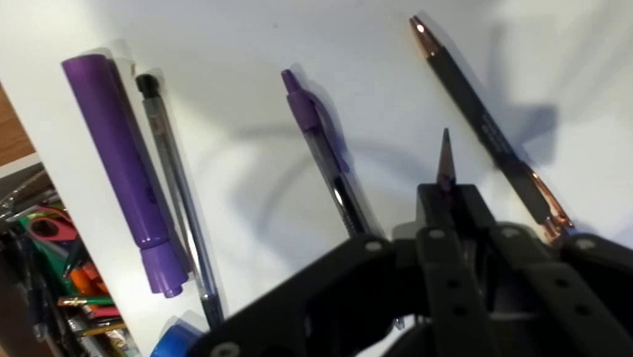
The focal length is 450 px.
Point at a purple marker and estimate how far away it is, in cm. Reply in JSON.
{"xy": [90, 70], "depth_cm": 20.2}
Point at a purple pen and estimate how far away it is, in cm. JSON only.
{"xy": [303, 104], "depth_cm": 21.4}
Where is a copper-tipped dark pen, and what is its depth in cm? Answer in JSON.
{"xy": [532, 190], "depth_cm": 22.3}
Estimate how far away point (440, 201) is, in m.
0.153
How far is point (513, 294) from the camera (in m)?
0.109
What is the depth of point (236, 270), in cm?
23.6
